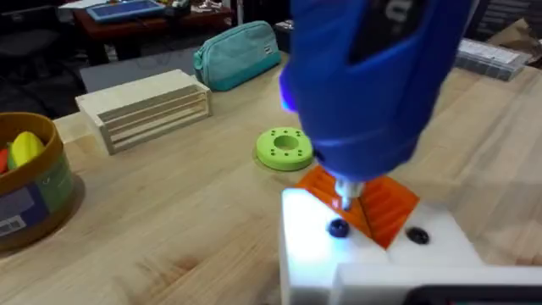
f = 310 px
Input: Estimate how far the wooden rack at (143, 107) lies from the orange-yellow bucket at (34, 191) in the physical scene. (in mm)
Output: Roughly 219 mm.
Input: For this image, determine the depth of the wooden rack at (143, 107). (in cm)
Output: It's roughly 49.1 cm from the lens.
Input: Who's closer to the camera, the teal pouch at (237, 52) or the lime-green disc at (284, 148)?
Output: The lime-green disc is in front.
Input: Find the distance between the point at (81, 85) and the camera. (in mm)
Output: Looks like 2569 mm.
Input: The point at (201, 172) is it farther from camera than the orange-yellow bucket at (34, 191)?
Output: yes
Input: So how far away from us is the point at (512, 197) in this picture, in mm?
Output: It's 408 mm away.
